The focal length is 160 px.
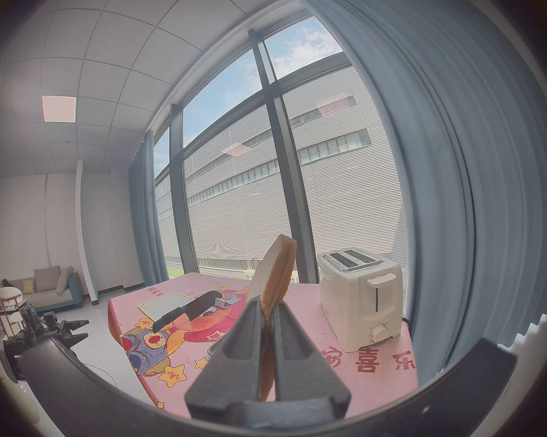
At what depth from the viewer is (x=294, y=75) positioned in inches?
34.14

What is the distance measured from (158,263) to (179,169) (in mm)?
1410

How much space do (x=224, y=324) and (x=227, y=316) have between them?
4.9 centimetres

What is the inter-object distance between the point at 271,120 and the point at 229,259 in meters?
1.216

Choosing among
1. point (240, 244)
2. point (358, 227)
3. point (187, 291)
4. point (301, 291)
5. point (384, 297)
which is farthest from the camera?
point (240, 244)

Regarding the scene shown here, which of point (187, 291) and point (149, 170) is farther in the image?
point (149, 170)

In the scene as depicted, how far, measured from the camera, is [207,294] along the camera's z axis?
1.612ft

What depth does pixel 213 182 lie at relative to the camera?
1452 millimetres

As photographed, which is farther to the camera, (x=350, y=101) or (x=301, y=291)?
(x=350, y=101)

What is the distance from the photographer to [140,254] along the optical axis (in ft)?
8.041

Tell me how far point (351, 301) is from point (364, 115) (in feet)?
3.215

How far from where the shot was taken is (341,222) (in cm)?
88.5

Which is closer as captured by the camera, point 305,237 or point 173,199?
point 305,237

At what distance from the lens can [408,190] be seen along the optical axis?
1.680 feet

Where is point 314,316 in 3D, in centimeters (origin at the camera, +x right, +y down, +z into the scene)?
(11.4, 26.7, 37.4)

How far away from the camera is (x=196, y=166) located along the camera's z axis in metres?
1.593

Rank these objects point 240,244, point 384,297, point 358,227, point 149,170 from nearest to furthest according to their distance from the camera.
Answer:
point 384,297 → point 358,227 → point 240,244 → point 149,170

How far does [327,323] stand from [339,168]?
80.9cm

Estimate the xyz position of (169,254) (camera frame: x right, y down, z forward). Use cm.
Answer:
(-159.3, 56.1, 205.7)

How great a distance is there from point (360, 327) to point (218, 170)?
150.3 centimetres

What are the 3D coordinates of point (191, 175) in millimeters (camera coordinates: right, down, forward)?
(-964, -511, 1660)

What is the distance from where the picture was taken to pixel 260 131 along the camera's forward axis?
1.106 meters

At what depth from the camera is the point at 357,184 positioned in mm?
814
